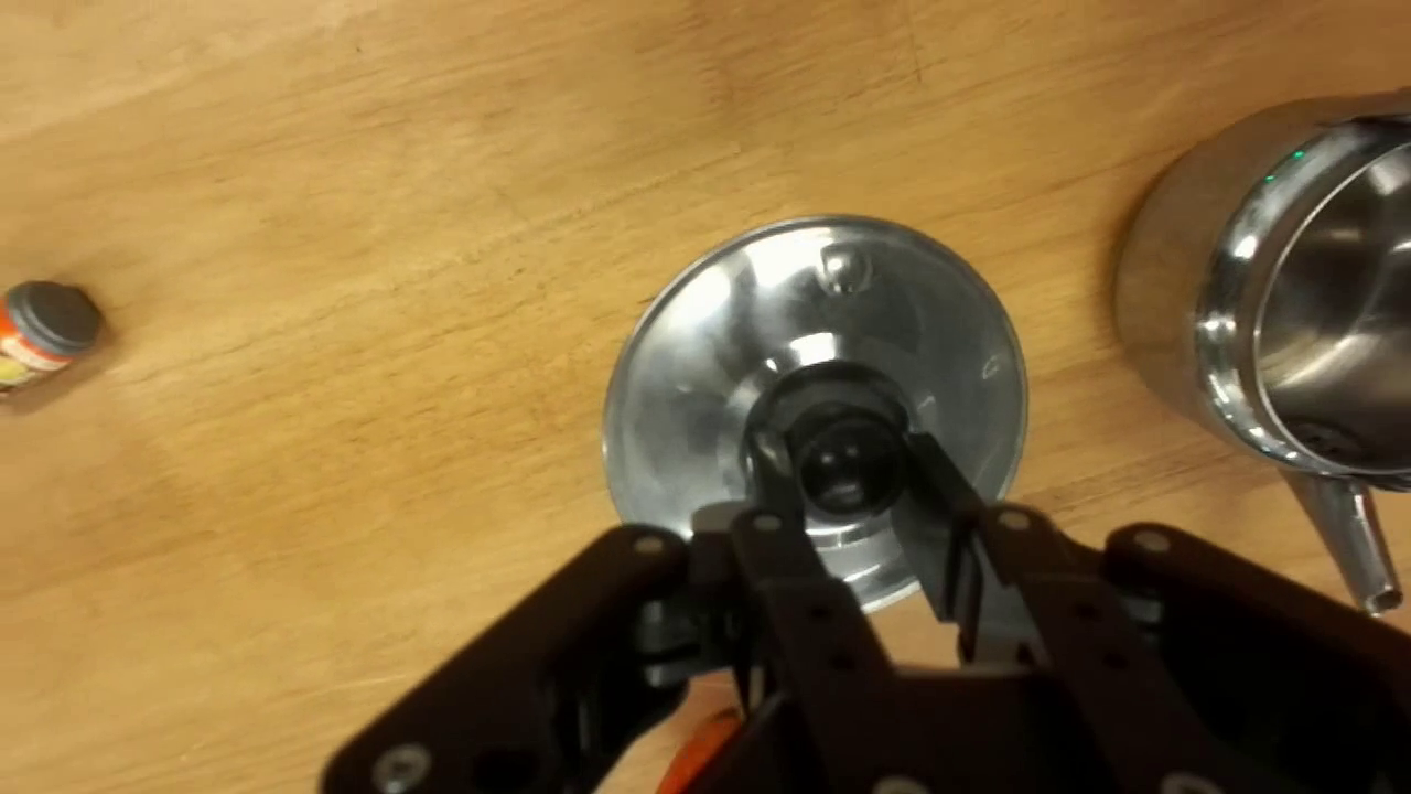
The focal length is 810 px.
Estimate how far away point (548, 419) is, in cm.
30.7
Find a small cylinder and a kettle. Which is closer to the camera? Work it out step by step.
Small cylinder: at (50, 321), depth ≈ 27.6 cm
Kettle: at (1192, 288), depth ≈ 24.0 cm
Comparison: 24.0 < 27.6
Closer: kettle
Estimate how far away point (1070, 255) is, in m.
0.289
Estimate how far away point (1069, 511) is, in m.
0.323
